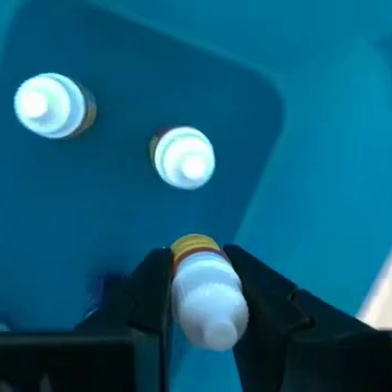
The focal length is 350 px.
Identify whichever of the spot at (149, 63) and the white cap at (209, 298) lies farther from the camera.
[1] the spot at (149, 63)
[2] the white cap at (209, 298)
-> [1]
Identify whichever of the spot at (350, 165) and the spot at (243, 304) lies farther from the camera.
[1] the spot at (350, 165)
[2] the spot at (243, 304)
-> [1]
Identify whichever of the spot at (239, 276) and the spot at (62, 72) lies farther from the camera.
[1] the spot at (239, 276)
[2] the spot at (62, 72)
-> [2]
